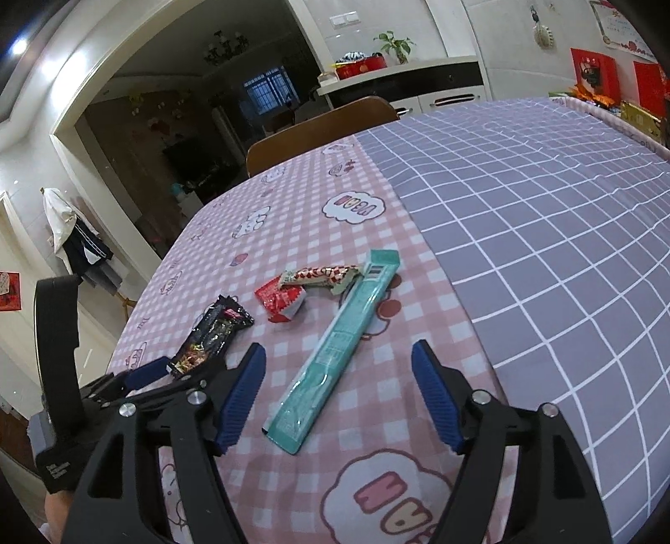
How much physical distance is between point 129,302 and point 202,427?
2845mm

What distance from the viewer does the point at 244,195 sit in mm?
525

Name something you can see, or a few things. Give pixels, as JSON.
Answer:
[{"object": "rack", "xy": [73, 234]}, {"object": "archway", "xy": [138, 84]}]

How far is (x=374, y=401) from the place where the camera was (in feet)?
0.418

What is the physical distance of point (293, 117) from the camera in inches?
122.58

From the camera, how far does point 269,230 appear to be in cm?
33.6

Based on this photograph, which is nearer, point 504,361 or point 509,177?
point 504,361

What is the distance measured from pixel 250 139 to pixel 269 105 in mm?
855

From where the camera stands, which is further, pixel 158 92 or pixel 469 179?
pixel 158 92

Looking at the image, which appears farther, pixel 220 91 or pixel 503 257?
pixel 220 91

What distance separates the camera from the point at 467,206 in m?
0.211

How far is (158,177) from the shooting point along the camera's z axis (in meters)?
2.778

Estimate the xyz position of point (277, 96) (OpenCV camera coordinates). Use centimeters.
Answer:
(-119.0, -370.9, 415.6)

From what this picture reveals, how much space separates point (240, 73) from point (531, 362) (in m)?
5.954

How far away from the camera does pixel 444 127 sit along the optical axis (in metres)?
0.403

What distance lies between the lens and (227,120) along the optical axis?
14.188ft

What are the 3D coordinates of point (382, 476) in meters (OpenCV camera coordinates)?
(0.021, 0.092, 0.095)

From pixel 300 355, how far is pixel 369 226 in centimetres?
14.2
